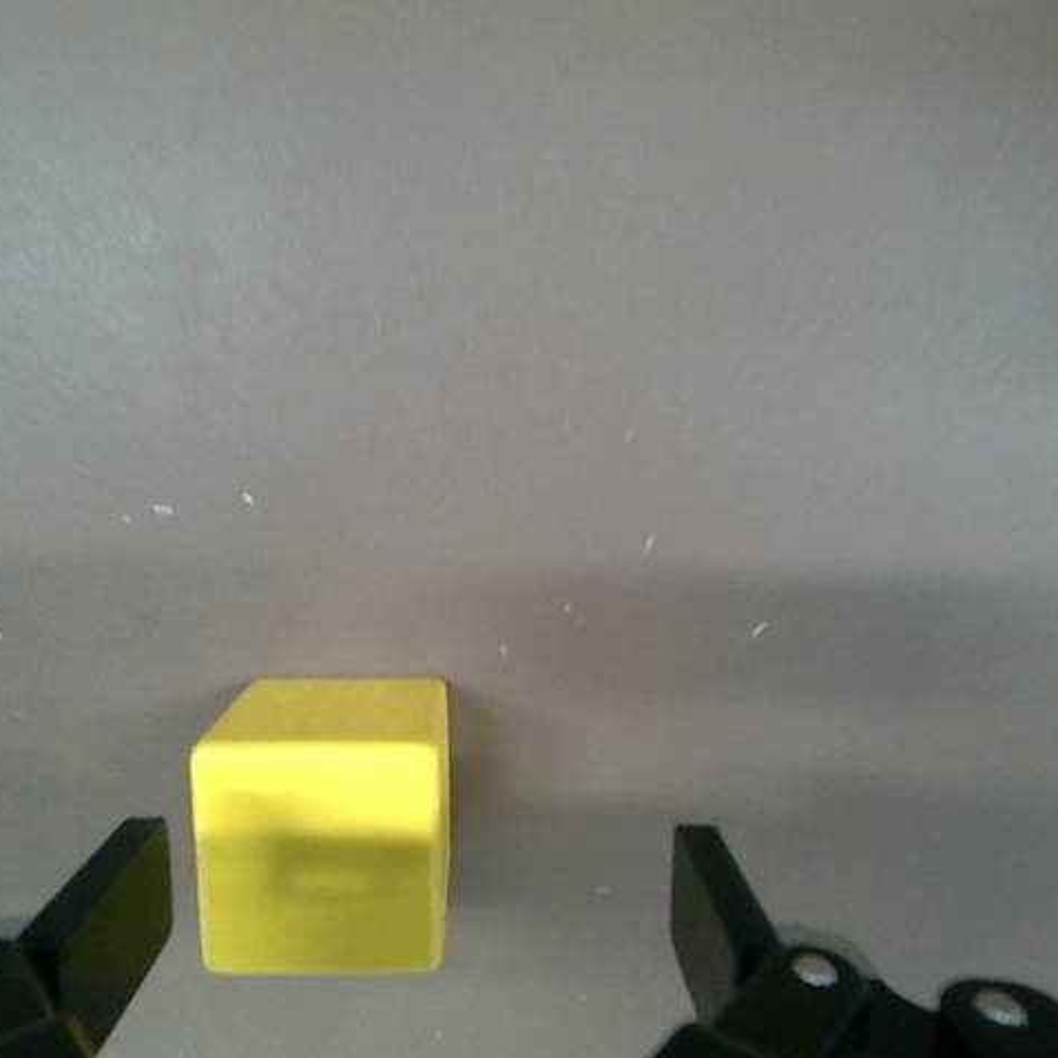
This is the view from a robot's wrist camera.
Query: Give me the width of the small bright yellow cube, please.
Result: 5.3 centimetres
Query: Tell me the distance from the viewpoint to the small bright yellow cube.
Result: 17.5 centimetres
